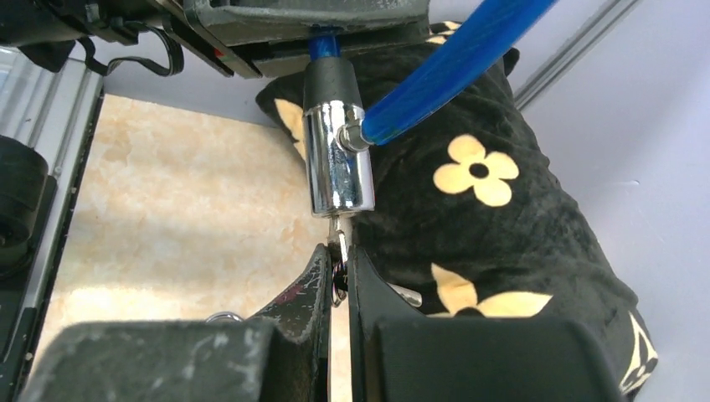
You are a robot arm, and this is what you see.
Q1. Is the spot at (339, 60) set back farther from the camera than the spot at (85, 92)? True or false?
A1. False.

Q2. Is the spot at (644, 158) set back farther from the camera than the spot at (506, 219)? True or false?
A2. True.

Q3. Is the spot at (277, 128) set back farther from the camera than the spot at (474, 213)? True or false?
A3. True.

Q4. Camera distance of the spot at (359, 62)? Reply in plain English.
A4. The z-distance from the camera to the spot at (359, 62) is 0.491 meters.

